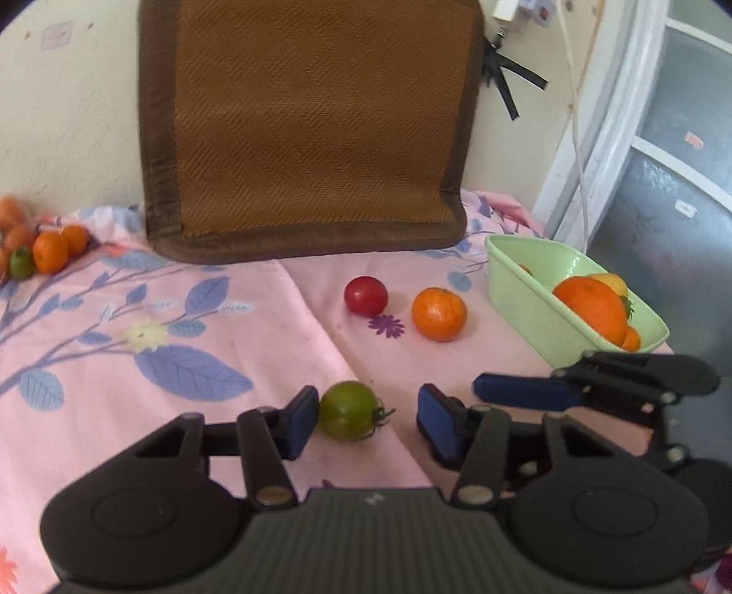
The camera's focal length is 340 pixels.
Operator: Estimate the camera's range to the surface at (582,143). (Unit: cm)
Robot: 46.5
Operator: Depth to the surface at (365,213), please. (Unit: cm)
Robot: 36.1
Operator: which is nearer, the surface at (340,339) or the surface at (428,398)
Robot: surface at (428,398)
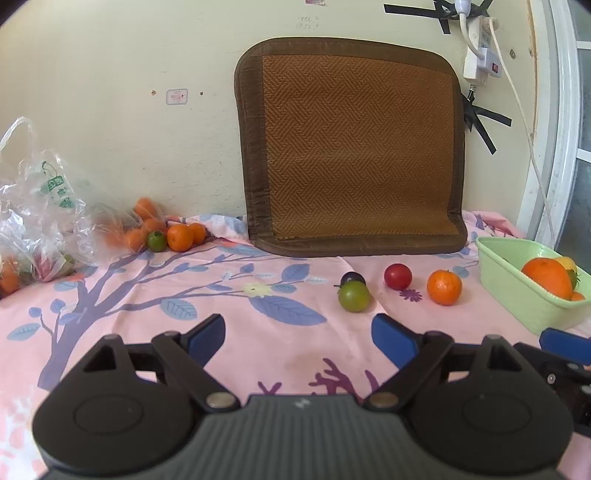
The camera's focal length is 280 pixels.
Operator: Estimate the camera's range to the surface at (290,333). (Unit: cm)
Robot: 20.9
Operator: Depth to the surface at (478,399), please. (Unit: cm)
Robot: 5.0
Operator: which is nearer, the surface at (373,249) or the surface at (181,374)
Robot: surface at (181,374)
